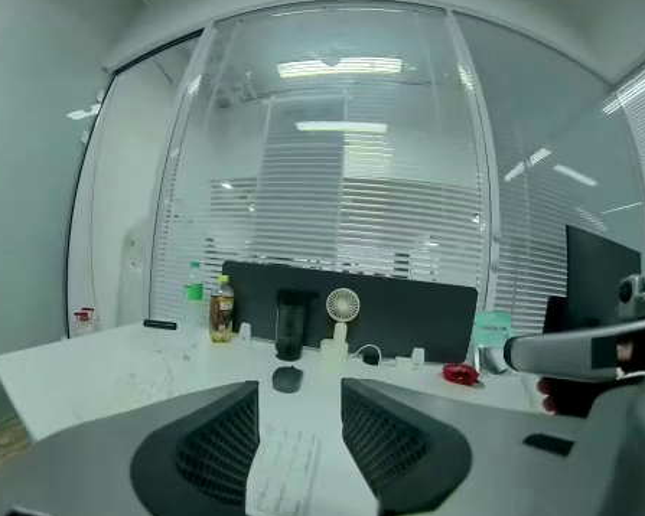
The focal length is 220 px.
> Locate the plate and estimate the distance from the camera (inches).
Not found
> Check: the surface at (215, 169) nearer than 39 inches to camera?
Yes
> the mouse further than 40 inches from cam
No
